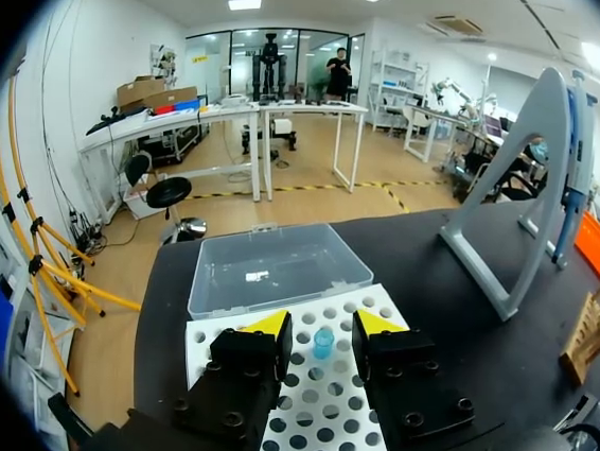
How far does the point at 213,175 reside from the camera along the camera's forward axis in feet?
7.199

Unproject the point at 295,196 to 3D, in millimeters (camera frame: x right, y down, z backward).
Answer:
(-40, -236, -1856)

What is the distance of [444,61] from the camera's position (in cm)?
326.5

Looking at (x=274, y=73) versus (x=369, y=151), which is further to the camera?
(x=369, y=151)

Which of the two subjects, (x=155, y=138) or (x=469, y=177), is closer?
(x=469, y=177)

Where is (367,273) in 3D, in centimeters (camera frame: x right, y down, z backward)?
(4.9, 3.5, -15.8)

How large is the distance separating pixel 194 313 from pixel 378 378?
112 millimetres

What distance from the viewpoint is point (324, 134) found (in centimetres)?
345.1

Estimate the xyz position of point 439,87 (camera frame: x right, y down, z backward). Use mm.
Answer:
(1737, -1799, -2080)

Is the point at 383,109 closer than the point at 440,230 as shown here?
No

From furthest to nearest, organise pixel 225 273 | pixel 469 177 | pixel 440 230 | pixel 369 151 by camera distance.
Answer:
1. pixel 369 151
2. pixel 469 177
3. pixel 440 230
4. pixel 225 273

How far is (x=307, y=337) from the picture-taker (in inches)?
4.50

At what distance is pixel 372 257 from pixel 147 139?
9.588 feet

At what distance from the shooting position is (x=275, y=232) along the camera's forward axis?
0.739 feet

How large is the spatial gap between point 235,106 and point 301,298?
152.0 cm

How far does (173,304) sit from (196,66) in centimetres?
578.9

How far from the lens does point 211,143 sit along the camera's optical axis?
3.073 meters

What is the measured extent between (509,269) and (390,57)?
4.804 meters

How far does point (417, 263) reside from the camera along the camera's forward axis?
9.59 inches

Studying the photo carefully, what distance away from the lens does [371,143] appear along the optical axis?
320.1 centimetres

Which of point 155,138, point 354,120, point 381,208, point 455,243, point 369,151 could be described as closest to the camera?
point 455,243

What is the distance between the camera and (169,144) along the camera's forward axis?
7.533 ft

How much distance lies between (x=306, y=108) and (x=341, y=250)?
4.635ft
